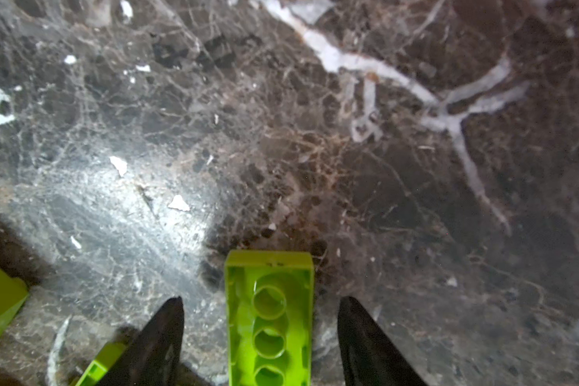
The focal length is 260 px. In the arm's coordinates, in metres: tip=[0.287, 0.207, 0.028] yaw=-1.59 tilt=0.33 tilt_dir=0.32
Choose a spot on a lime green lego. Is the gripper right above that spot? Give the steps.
Lime green lego: at (268, 277)
Where the gripper would land: (256, 307)
Offset right in the image: about 0.005 m
Offset up in the image: about 0.011 m
Image right, in the arm's axes = (cos(yaw), sin(yaw)) = (cos(-1.59), sin(-1.59)) = (-0.019, -1.000)
Image up, in the arm's axes = (-sin(yaw), cos(yaw)) = (1.000, -0.019)
Move = offset right * image right + offset up * image up = 0.005 * (-0.019, -1.000) + 0.011 * (1.000, -0.019) = (0.011, -0.005) m
Target = tip + move = (0.287, 0.207) + (0.011, -0.005) = (0.298, 0.202) m
Distance to move = sqrt(0.011^2 + (-0.005)^2) = 0.012 m
Lined up (within 0.02 m)? 0.012 < 0.02, so yes
